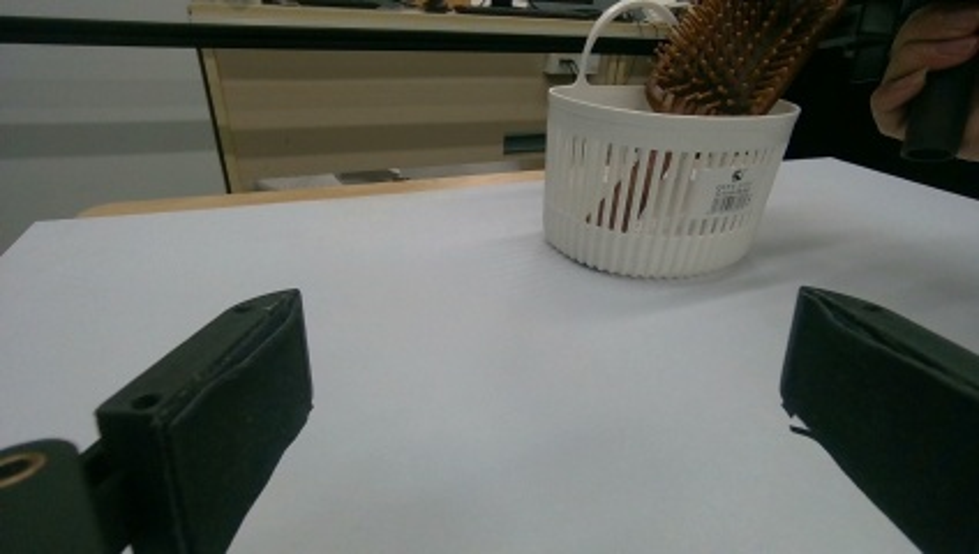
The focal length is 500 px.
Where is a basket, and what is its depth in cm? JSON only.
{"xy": [656, 178], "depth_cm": 27.9}
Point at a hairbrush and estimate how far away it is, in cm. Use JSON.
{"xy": [740, 47], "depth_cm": 30.5}
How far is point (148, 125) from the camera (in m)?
1.166
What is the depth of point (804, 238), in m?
0.387
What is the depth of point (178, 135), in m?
1.202
